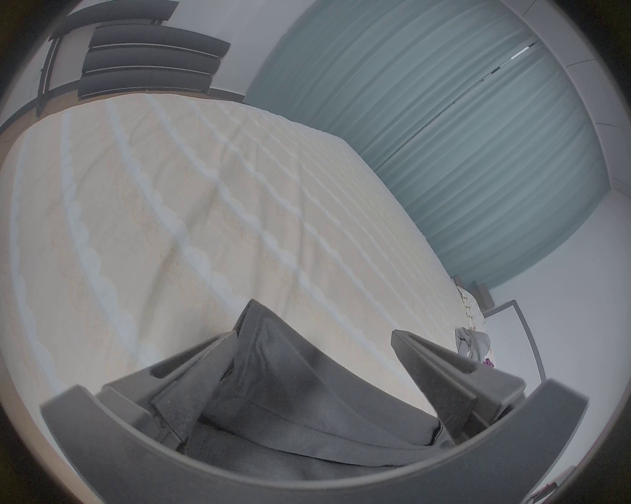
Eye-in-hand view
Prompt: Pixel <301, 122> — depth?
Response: About 141.0 centimeters.

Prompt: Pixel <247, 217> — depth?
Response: About 18.6 centimeters.

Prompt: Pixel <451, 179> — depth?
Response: About 107.1 centimeters.

